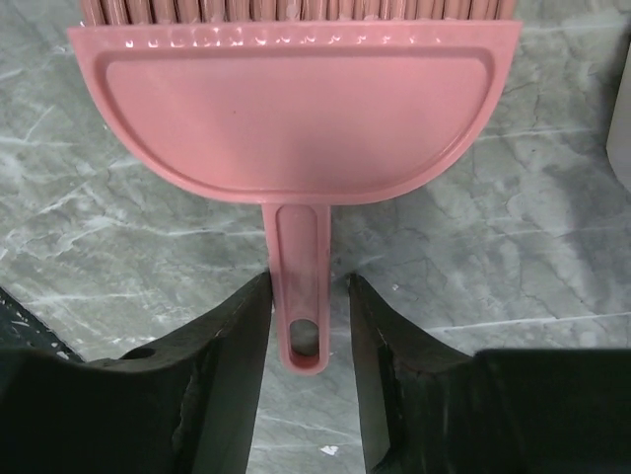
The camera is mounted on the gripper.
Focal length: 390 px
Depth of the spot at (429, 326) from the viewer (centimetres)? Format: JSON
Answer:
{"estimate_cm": 15.8}
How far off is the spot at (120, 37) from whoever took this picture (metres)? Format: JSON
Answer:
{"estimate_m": 0.101}
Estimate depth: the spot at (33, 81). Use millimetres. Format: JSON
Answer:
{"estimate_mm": 121}
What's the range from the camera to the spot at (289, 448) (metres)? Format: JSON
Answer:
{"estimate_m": 0.204}
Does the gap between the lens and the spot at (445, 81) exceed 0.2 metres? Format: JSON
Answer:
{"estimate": false}
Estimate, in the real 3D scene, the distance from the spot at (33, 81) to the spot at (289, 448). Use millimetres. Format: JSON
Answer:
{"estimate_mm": 195}
